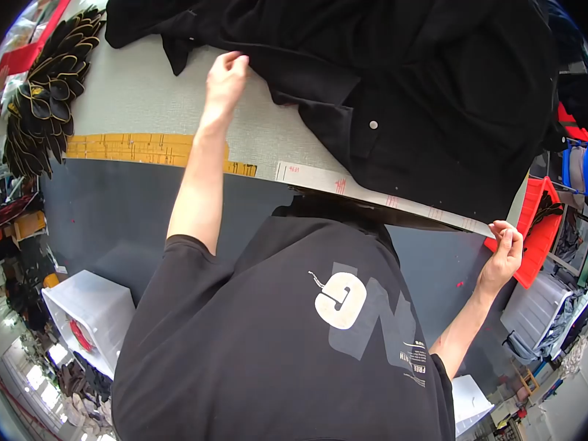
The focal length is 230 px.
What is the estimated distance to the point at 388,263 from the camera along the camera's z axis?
35.1 cm

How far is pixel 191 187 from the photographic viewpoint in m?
0.29

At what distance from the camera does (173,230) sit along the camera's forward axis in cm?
29.2

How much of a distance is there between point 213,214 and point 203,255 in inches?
2.39

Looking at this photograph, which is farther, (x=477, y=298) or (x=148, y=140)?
(x=148, y=140)

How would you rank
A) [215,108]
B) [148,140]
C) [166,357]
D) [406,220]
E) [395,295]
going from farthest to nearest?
[406,220] → [148,140] → [395,295] → [215,108] → [166,357]

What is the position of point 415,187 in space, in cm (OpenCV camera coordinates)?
(24.1, -6.9, 40.2)

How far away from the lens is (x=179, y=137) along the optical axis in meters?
0.41

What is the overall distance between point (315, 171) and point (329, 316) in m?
0.27

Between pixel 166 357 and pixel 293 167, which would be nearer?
pixel 166 357

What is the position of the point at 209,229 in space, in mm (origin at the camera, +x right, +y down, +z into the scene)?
(-122, 12, 311)

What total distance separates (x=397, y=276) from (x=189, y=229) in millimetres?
329

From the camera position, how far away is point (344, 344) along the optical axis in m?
0.21

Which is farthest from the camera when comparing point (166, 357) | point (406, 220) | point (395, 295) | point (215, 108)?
point (406, 220)

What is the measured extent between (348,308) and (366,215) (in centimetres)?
31.2

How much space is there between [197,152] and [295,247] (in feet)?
0.66

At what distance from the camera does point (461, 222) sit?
1.355 ft

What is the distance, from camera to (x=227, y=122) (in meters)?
0.29

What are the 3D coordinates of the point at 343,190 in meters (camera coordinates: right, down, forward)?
(0.094, -0.058, 0.422)

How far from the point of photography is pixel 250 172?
0.42 meters

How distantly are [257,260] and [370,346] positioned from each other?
22.3 cm

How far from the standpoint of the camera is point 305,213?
1.750 feet
